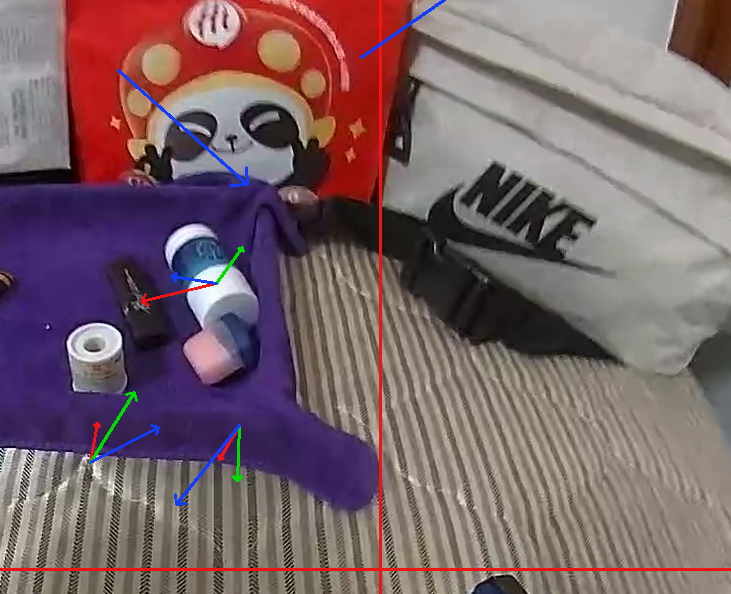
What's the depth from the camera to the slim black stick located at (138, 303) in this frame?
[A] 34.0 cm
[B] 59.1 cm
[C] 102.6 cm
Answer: [A]
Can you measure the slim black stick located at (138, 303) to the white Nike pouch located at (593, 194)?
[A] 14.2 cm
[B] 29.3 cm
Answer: [B]
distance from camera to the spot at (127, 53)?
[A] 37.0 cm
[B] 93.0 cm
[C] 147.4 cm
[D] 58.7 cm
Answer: [A]
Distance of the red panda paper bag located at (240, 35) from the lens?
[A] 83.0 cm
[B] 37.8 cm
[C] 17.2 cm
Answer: [B]
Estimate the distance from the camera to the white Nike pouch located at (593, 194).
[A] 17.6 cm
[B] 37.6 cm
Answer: [B]
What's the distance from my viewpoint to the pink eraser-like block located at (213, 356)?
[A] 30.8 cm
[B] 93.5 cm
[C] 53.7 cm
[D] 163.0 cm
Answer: [A]
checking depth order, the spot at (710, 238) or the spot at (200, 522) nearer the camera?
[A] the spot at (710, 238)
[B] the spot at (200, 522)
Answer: [B]
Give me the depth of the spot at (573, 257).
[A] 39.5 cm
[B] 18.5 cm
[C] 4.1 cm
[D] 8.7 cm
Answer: [A]
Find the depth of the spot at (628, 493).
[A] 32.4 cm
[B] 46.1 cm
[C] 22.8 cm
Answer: [A]
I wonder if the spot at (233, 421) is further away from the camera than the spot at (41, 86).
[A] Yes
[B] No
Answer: [B]
